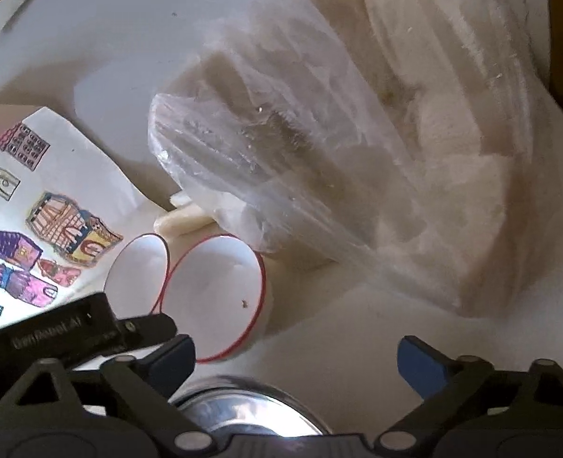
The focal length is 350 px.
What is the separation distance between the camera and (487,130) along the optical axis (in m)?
0.109

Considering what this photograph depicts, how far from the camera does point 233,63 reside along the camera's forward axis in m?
0.127

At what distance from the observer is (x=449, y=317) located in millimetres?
172

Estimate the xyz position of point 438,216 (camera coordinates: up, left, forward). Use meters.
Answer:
(0.005, -0.057, 0.118)

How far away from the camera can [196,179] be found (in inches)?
6.91

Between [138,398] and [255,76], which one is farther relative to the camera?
[255,76]

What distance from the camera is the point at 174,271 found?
0.246 metres

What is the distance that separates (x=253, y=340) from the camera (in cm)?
20.3

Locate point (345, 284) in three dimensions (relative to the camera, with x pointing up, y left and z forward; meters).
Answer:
(-0.034, -0.040, 0.214)

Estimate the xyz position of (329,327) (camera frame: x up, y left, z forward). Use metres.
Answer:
(-0.060, -0.029, 0.206)

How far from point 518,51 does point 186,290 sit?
0.244 meters

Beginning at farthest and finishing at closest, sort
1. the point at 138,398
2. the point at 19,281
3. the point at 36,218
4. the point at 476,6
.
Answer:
the point at 19,281
the point at 36,218
the point at 476,6
the point at 138,398

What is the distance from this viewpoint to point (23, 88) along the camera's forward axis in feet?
0.620

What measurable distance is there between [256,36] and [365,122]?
56mm

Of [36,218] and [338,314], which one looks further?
[36,218]

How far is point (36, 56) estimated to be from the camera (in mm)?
176

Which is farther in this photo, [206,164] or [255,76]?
[206,164]

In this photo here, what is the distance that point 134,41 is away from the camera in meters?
0.195

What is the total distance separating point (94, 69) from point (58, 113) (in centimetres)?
4.8

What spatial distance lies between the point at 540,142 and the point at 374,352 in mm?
140

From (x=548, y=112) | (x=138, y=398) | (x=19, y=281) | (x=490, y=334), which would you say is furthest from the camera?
(x=19, y=281)

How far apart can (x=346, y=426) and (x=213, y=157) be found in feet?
0.518

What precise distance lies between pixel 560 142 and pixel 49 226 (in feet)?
1.454
